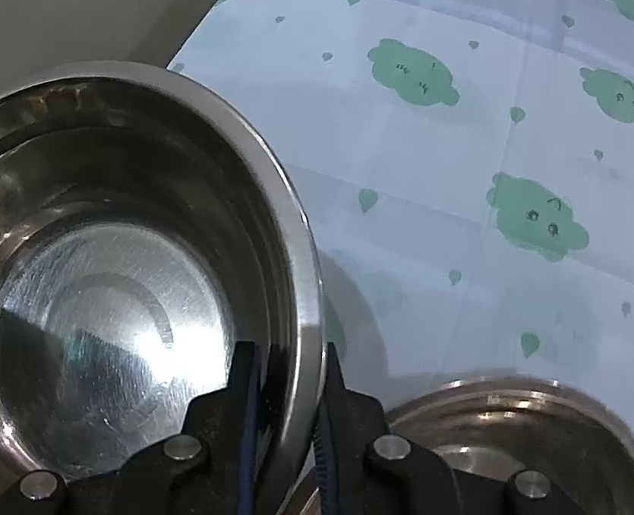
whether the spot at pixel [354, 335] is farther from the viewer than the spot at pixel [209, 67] no
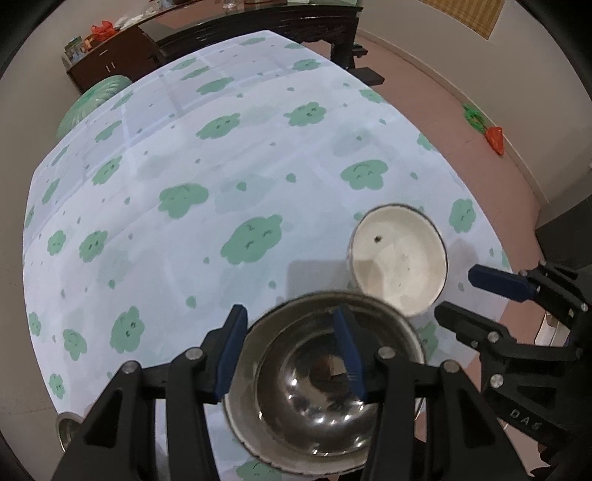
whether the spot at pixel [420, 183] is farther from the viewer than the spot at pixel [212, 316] yes
